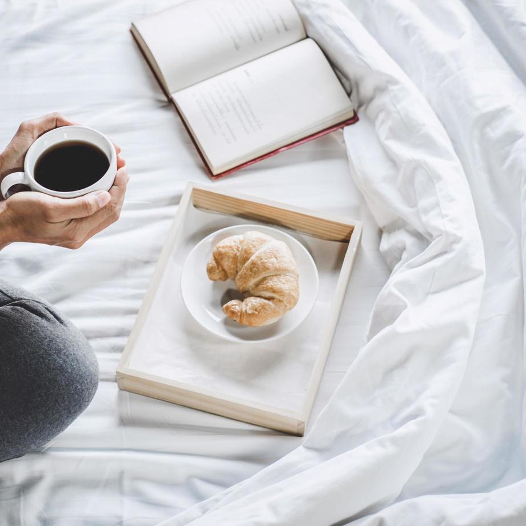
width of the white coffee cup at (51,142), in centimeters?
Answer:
Approximately 7.8cm.
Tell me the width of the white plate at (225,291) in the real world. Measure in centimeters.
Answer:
About 17.3cm, judging by the image.
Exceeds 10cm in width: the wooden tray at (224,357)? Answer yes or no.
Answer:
yes
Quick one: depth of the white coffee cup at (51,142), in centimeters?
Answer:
Its depth is about 105.8cm.
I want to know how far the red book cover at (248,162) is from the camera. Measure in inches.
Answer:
About 52.8in from the camera.
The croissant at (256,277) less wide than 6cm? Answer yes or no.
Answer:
no
